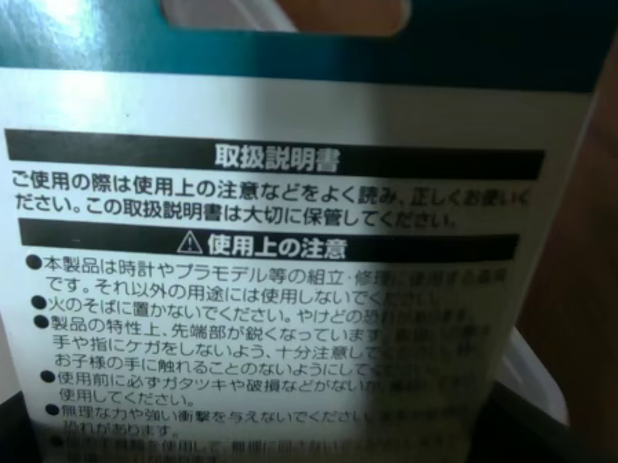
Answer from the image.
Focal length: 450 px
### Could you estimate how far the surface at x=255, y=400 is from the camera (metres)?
About 0.065 metres.

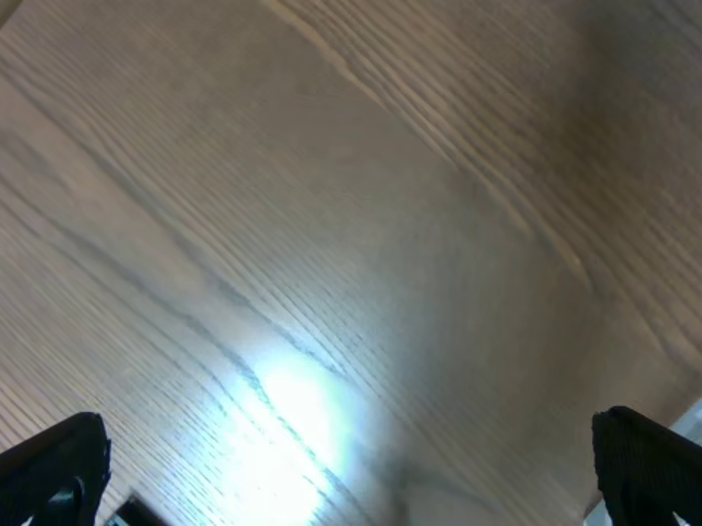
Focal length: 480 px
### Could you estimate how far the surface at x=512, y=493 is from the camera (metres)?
About 0.376 metres.

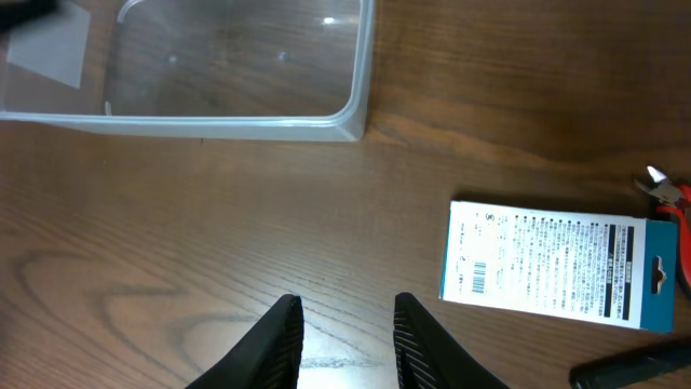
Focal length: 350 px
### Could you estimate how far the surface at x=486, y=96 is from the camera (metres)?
About 0.293 metres.

